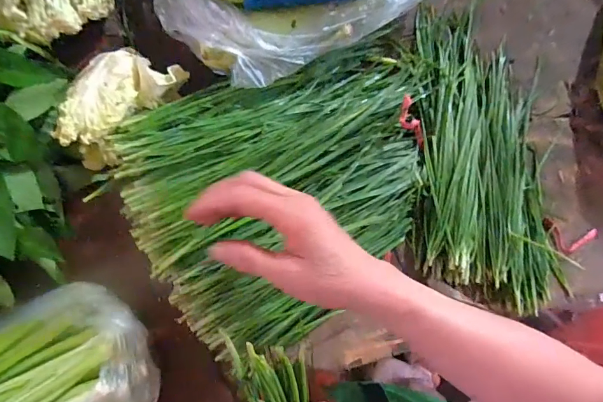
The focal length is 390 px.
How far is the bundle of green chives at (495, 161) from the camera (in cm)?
44.7
